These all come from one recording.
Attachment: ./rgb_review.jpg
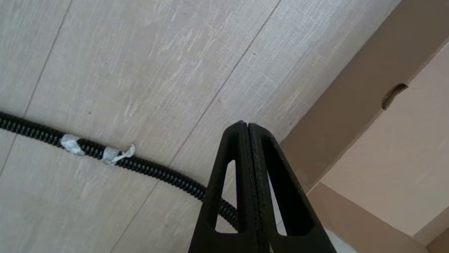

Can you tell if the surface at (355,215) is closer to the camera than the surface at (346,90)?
no

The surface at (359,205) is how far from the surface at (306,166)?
0.153 metres

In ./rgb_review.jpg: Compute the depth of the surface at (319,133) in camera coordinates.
0.360 metres

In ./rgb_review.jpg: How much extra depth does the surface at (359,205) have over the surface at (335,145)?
0.124 metres

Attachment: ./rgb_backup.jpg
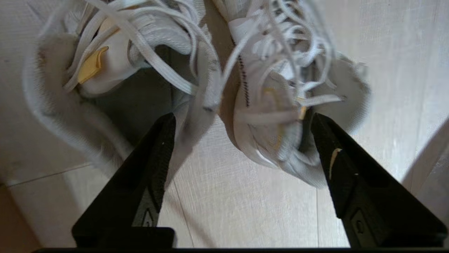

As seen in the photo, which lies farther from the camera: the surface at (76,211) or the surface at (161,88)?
the surface at (76,211)

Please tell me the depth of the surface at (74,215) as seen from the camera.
0.236 metres

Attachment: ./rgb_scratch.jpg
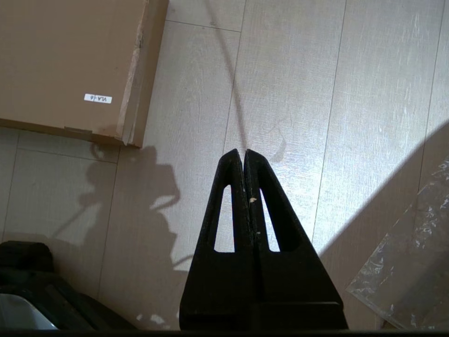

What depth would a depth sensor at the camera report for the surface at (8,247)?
0.544 metres

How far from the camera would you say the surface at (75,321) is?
0.381 metres

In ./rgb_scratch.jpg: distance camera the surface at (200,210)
0.601 metres

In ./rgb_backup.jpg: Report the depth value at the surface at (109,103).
0.204 metres

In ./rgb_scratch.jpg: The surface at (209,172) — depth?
0.612 metres

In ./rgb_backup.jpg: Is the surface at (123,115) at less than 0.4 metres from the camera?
yes

